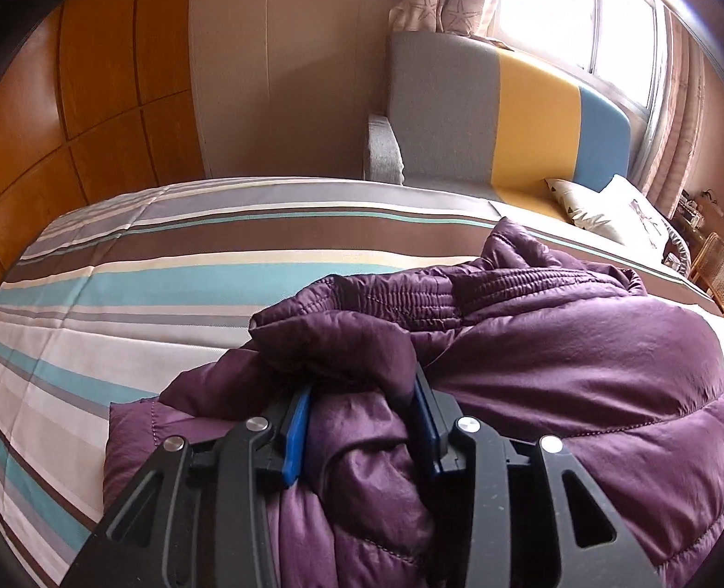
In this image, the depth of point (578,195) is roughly 686 millimeters.
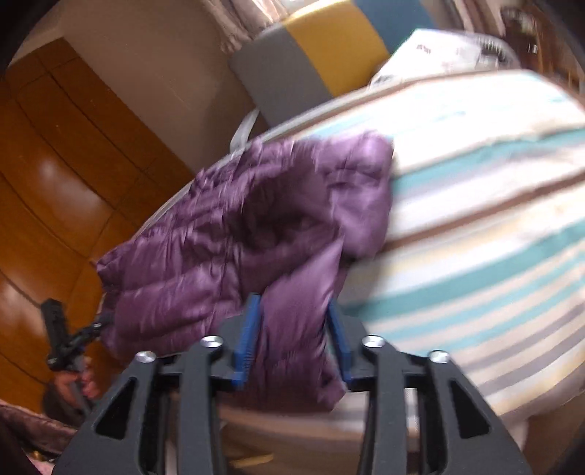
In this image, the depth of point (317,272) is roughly 121 millimeters.
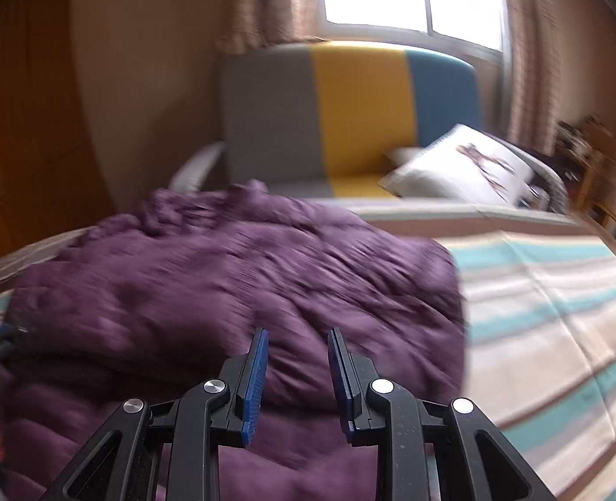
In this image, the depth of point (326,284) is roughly 201 millimeters.
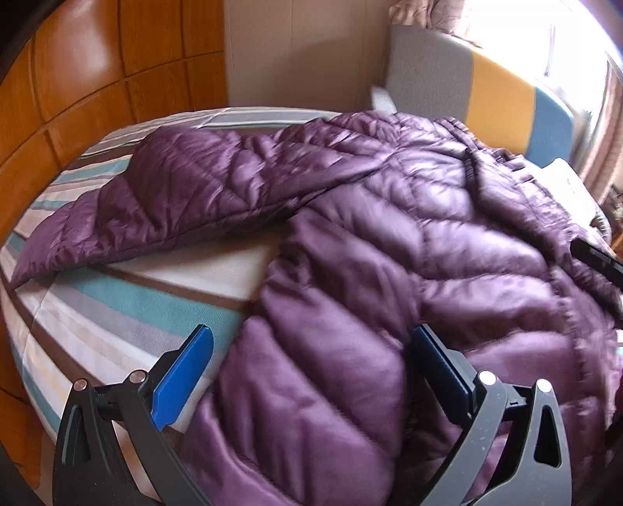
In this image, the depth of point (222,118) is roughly 338 millimeters.
